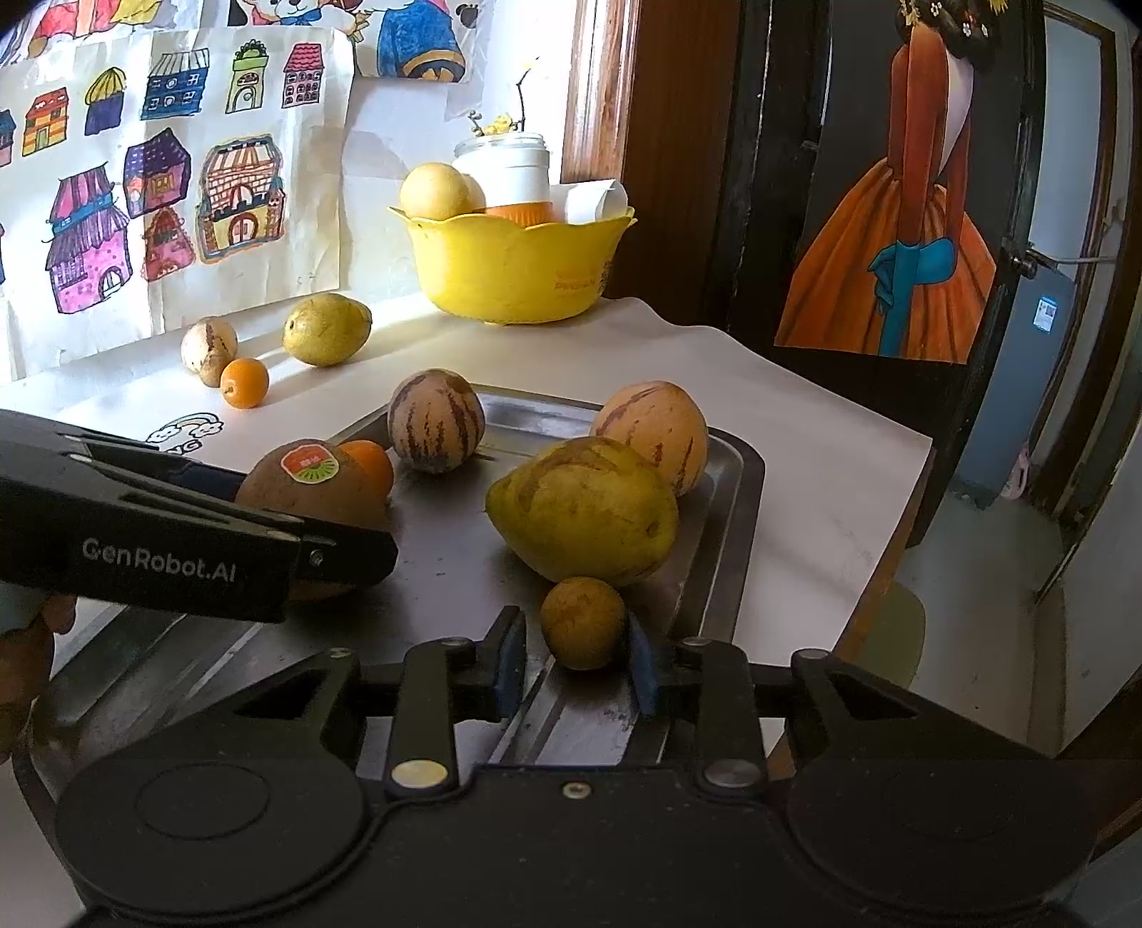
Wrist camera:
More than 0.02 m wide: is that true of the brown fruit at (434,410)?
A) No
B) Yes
B)
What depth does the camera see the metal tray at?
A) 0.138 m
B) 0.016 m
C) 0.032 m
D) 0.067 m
A)
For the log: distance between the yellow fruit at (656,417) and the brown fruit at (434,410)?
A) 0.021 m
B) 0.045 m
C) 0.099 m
C)
